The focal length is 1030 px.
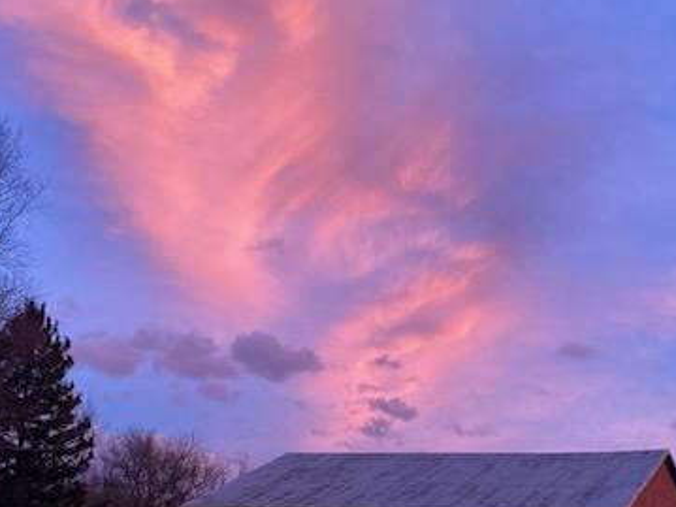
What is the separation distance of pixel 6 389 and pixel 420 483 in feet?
76.7

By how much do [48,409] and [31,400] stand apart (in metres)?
1.07

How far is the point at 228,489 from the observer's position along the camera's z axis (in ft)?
138

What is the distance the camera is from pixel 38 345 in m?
53.0

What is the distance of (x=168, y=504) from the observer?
7825cm

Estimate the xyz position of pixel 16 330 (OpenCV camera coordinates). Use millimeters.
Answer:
(-14472, 3500, 47022)

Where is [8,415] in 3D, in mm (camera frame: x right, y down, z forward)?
(-15777, 7789, 49965)

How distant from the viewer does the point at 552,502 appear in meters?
34.6

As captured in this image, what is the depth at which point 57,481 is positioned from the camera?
53.4 metres

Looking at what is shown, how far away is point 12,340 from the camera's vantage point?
46226 mm

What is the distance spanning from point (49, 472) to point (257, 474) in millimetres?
14655

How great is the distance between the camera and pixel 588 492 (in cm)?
3509

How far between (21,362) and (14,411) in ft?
8.81

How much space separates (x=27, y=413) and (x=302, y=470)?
16.9 metres

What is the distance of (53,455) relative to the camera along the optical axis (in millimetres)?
53783

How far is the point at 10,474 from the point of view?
2095 inches

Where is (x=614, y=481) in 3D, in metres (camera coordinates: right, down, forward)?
(9.77, 8.04, 35.93)
